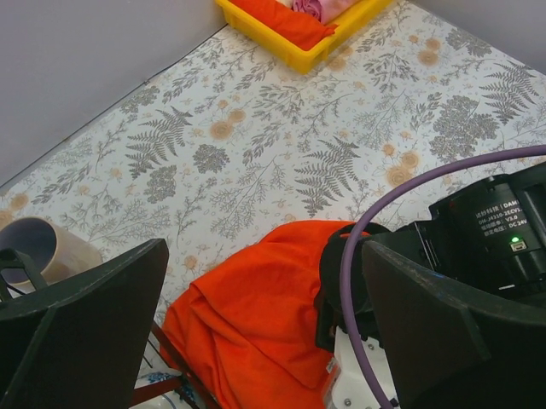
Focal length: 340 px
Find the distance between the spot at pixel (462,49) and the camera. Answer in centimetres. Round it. Roughly 66 centimetres.
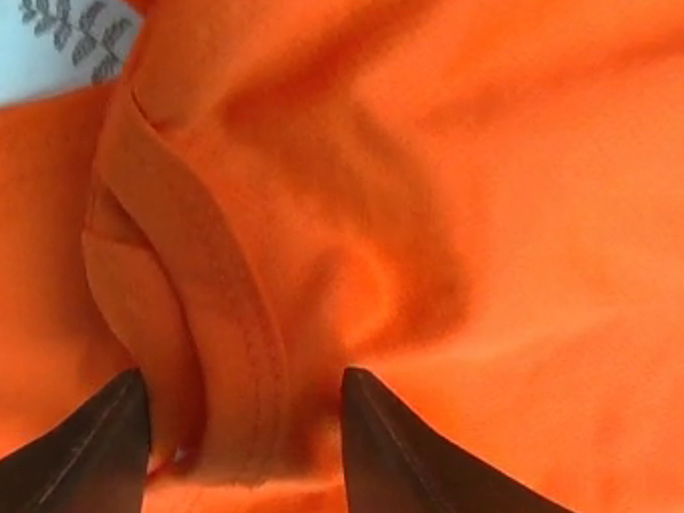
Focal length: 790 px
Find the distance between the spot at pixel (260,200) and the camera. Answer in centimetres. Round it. Roughly 13 centimetres.
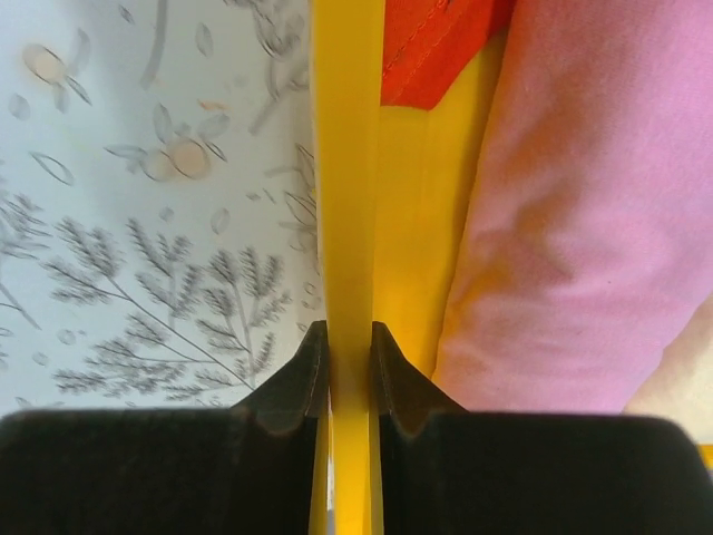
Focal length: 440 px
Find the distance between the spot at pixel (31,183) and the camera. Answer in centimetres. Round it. Roughly 13 centimetres.
